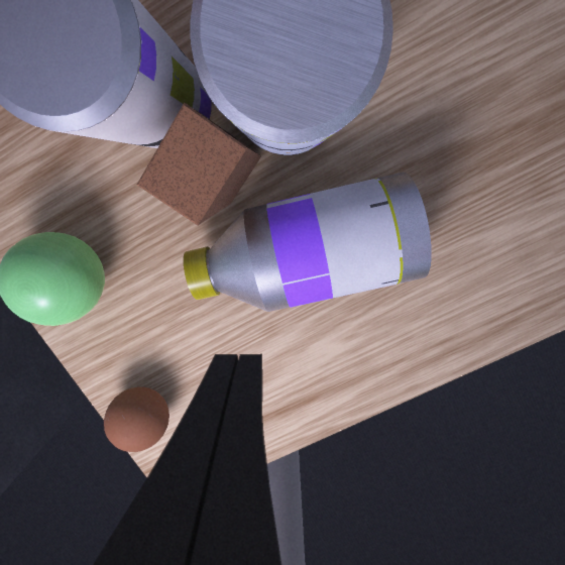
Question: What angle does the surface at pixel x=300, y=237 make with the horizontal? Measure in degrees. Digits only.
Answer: 24

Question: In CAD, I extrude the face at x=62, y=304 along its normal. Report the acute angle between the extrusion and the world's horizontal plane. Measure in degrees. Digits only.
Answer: 52

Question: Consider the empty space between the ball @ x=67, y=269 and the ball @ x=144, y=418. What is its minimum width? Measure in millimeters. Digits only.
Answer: 60

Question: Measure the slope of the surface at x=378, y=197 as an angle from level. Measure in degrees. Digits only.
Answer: 48

